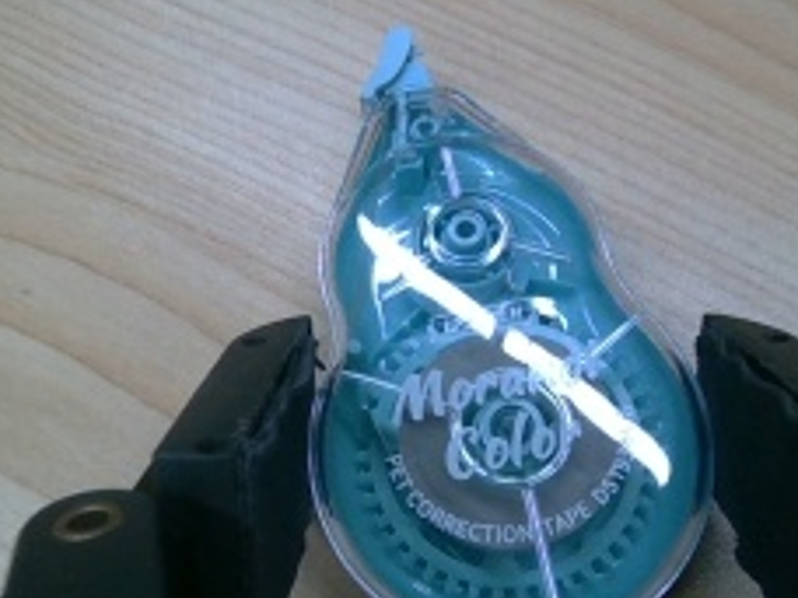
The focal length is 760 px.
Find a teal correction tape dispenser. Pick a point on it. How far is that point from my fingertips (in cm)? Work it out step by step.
Where the fingertips would meet: at (500, 358), depth ≈ 11.2 cm
Teal correction tape dispenser: at (509, 438), depth ≈ 8.0 cm
Forward = object depth - fingertip depth = 8.0 - 11.2 = -3.2 cm
Right of the fingertips ≈ -0.2 cm
Down from the fingertips ≈ 0.7 cm
Straight-line distance = √(forward² + right² + down²) = √((-3.2)² + (-0.2)² + 0.7²) = 3.3 cm
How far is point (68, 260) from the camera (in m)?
0.125
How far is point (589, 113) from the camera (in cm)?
13.4
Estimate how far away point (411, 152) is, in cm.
9.3
